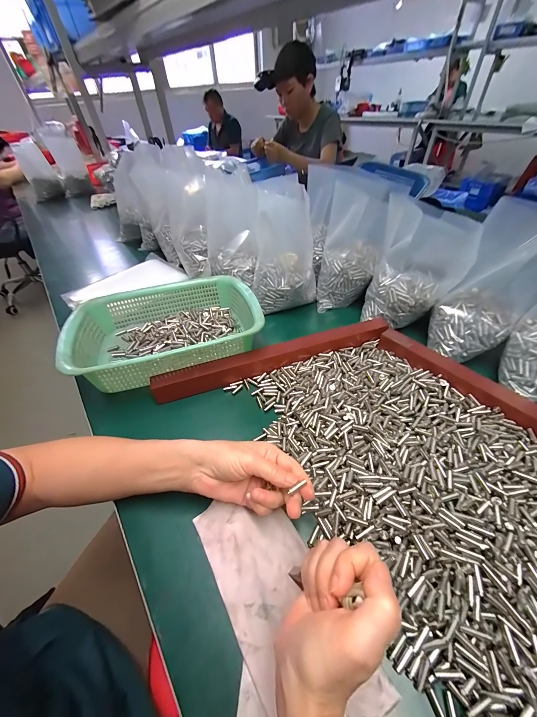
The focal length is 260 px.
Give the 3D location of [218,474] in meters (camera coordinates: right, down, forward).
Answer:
(-0.050, 0.115, 0.261)

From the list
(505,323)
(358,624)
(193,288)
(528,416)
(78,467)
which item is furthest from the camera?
(193,288)

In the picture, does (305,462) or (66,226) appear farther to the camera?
(66,226)

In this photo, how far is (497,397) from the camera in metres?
0.35

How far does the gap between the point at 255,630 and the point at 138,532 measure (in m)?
0.15

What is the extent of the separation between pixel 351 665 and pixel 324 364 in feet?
1.10

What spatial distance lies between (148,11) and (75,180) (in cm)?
95.7

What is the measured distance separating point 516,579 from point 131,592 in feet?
1.84

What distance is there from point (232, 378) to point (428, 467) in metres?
0.28

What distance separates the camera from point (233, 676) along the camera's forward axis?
0.21 m

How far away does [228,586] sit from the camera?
0.793ft

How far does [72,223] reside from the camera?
4.102ft

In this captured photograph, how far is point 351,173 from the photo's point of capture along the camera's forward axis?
1.626ft

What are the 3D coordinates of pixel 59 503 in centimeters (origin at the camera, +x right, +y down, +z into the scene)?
(-23.1, 16.0, 29.0)

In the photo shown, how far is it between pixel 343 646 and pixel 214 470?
0.16m

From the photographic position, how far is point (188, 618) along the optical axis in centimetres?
23.1

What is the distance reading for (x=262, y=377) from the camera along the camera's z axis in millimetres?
424

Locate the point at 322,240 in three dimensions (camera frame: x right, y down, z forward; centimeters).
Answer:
(11.7, -25.7, 57.1)

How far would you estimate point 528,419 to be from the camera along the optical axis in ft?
1.07

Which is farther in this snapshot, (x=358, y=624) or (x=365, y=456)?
(x=365, y=456)

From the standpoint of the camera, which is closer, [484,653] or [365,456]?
[484,653]

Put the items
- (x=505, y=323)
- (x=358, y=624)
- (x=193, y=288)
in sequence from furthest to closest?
1. (x=193, y=288)
2. (x=505, y=323)
3. (x=358, y=624)

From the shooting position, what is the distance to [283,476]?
0.847 ft
